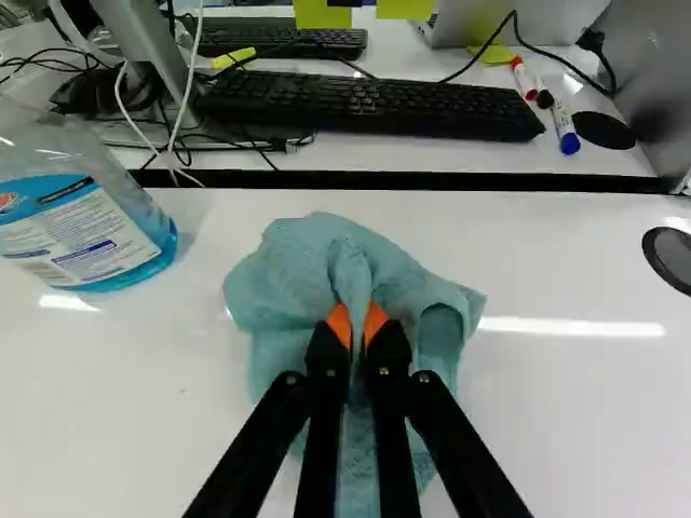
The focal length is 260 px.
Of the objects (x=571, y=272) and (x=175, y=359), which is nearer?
(x=175, y=359)

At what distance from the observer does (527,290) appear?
0.234 metres

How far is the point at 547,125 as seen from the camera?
1.181 ft

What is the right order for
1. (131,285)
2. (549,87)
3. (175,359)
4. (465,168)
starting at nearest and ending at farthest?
1. (175,359)
2. (131,285)
3. (465,168)
4. (549,87)

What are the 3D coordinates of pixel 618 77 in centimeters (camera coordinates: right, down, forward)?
(39.9, -29.0, 37.4)

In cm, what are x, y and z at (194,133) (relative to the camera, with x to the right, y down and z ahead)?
(-20.6, -17.3, 32.9)

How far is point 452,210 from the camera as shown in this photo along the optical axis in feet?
0.931

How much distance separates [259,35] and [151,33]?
299 millimetres

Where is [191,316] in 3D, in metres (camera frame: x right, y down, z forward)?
(-0.139, 0.041, 0.219)

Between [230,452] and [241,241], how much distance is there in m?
0.206

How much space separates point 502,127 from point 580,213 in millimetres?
138

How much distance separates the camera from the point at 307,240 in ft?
0.573

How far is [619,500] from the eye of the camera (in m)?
0.154

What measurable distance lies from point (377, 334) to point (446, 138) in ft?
1.031

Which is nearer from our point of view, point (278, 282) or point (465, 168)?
point (278, 282)

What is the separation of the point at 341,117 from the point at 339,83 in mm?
80

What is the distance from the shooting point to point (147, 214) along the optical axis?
21.3 cm

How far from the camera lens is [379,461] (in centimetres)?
8.9

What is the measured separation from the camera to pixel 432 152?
328mm

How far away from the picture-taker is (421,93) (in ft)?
1.152

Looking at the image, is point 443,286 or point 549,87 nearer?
point 443,286

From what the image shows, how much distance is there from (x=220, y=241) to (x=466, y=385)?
25.7 centimetres

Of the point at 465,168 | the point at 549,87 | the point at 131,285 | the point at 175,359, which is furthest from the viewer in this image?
the point at 549,87
